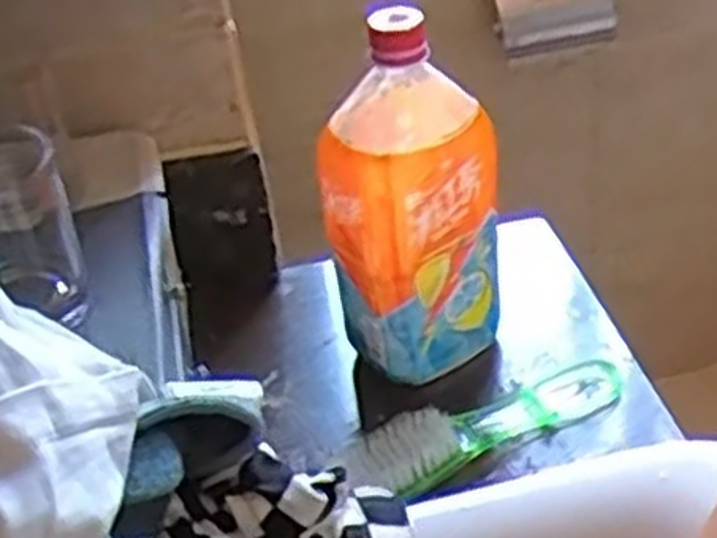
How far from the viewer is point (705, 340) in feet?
5.106

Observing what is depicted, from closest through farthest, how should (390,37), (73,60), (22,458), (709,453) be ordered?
(22,458) → (709,453) → (390,37) → (73,60)

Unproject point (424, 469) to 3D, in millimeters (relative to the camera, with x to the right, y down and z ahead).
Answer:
(37, 111, 605)

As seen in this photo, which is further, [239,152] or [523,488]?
[239,152]

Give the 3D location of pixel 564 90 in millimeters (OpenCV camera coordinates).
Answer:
(227, -196, 1203)

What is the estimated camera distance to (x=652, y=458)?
1.546 ft

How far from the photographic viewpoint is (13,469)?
0.328 m

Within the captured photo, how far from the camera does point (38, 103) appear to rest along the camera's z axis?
2.376ft

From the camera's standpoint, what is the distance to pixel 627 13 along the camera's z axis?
1210 mm

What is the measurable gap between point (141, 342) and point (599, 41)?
803 millimetres

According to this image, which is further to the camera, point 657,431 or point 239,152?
point 239,152

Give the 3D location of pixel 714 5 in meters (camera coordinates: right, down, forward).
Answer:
(0.429, -0.318, 1.301)

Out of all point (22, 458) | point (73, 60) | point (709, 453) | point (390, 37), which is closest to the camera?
point (22, 458)

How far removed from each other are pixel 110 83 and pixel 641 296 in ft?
3.020

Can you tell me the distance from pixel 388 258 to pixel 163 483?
0.831 feet

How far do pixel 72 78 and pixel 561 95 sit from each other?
624 mm

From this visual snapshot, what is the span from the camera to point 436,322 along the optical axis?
655mm

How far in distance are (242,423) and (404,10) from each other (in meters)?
0.255

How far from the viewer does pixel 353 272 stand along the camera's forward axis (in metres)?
0.636

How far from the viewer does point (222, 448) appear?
0.421 metres

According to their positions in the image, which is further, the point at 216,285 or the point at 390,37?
the point at 216,285

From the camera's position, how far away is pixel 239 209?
76.2cm

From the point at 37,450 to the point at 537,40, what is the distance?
95.3 centimetres
